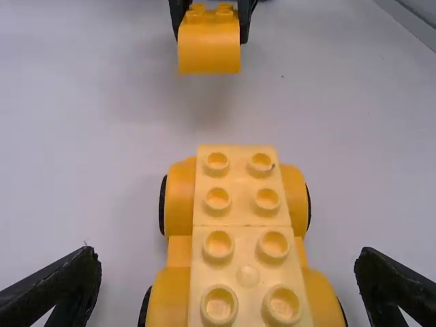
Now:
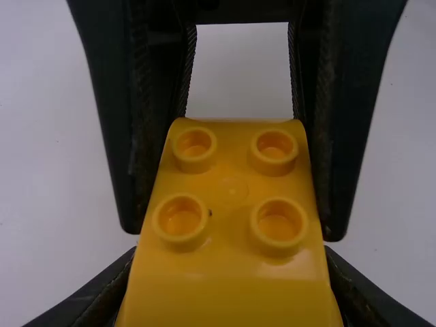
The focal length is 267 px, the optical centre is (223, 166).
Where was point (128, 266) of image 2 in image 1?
on the gripper
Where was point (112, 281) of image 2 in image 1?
on the gripper
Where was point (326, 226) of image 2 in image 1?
moved
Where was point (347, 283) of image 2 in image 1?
on the gripper
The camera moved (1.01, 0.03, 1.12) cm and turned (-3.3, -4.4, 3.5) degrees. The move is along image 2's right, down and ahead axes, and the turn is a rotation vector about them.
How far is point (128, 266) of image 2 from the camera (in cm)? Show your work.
Match in image 1: it moves with the camera, so can't triangulate
Depth ≈ 7.3 cm
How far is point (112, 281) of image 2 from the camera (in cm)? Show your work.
Match in image 1: it moves with the camera, so can't triangulate
Depth ≈ 6.7 cm
